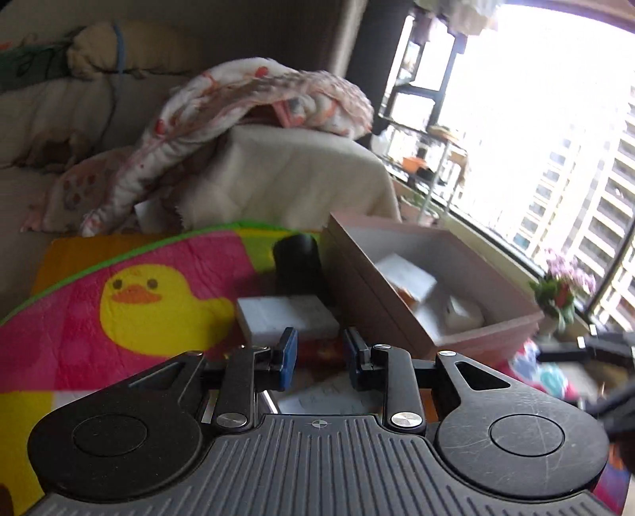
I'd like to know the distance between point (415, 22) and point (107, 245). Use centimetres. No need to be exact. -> 235cm
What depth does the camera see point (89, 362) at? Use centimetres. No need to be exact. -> 15cm
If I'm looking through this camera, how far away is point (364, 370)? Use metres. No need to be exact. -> 0.10m
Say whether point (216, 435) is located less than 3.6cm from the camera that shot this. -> Nope
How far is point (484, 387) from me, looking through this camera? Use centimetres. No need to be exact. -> 7cm
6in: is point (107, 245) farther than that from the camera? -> Yep
